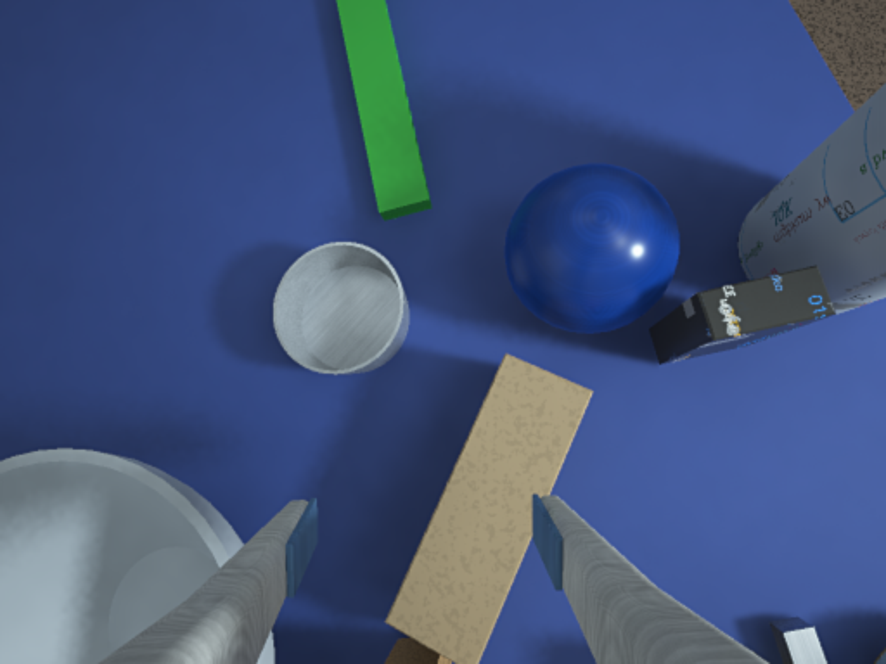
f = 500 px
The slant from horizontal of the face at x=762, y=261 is 90°.
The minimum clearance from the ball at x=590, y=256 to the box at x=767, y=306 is 7 millimeters.
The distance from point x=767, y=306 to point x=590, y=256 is 63 millimeters.
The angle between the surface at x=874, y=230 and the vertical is 0°.
